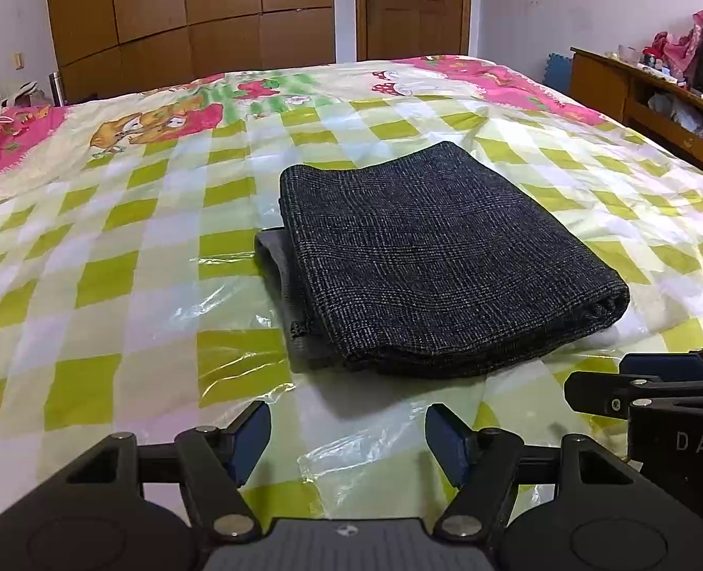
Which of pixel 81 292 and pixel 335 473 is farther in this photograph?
pixel 81 292

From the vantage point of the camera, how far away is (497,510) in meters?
0.06

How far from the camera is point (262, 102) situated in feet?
1.97

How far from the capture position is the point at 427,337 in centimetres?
19.6

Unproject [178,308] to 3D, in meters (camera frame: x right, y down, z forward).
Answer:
(-0.117, 0.014, 0.244)

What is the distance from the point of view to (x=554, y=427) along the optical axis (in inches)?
6.71

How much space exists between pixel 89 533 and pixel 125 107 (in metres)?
1.14

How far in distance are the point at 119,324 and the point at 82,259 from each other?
0.11 meters

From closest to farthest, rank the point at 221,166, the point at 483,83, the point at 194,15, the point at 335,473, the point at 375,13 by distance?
the point at 335,473, the point at 221,166, the point at 483,83, the point at 194,15, the point at 375,13

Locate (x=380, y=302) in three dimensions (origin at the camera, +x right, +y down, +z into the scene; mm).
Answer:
(15, 9, 196)

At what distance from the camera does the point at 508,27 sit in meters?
2.16

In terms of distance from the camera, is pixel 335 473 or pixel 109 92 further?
pixel 109 92

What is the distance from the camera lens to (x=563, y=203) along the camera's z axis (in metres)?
0.35

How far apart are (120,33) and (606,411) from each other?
2469 millimetres

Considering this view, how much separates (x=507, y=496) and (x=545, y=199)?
34.8 centimetres

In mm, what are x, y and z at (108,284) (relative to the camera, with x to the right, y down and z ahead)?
(-189, -4, 261)

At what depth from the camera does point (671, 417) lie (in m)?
0.08

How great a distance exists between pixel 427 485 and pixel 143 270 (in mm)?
252

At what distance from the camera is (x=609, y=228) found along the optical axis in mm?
314

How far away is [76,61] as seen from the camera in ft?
5.04

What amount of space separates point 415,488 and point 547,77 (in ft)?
8.02

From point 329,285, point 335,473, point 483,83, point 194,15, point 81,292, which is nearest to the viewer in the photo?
point 335,473

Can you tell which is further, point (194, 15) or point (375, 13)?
point (375, 13)
